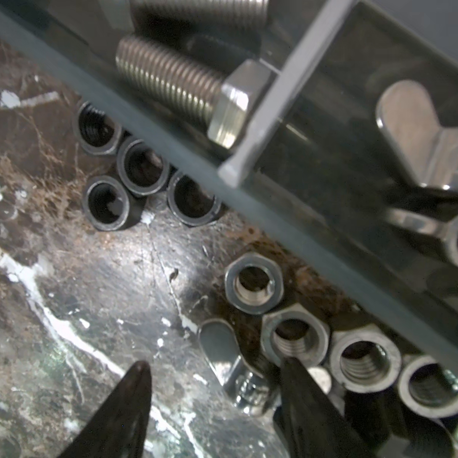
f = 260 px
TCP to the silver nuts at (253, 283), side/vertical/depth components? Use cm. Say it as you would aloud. right by two centimetres; up by two centimetres; forward by two centimetres
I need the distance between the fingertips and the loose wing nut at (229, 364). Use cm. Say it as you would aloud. one centimetre
